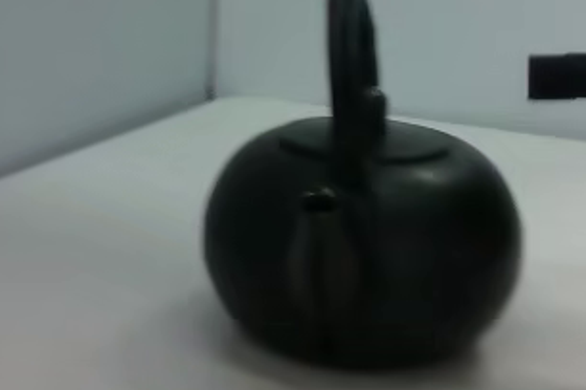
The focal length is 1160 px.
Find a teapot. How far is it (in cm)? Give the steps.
Location: (360, 245)
Edge pixels: (262, 134), (516, 280)
Apparent size = sqrt((516 - 262)^2 + (280 - 134)^2) = 293 px
Physical size ≈ 11.4 cm
Depth = focal length * physical size / apparent size = 1160 * 11.4 / 293 = 45.1 cm
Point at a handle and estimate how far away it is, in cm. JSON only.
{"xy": [351, 54], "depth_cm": 44.5}
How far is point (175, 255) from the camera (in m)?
0.603
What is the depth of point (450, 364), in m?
0.480
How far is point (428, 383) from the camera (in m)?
0.462
